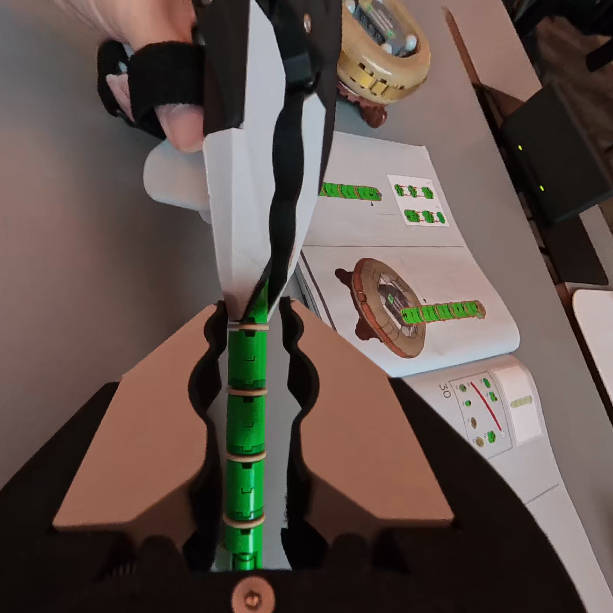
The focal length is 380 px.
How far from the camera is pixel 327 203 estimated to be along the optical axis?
27.4 centimetres

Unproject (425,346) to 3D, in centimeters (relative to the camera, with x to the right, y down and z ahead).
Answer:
(7.4, 2.8, 25.3)

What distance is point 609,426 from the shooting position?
13.73 inches

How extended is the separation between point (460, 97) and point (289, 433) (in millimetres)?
424

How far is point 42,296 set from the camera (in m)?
0.153

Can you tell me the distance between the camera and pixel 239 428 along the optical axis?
0.459 feet

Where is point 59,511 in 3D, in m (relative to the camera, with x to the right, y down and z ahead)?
(-0.043, 0.036, 0.057)

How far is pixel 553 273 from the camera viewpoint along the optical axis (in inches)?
16.43

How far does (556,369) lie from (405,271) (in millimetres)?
171

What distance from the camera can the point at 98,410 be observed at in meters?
0.079

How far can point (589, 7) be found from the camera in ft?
7.430

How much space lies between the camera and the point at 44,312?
0.151 metres

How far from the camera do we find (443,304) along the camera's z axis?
11.04 inches

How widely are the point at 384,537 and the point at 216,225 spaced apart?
106 millimetres

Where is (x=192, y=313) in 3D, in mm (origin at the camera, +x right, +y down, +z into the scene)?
(-60, 5, 188)
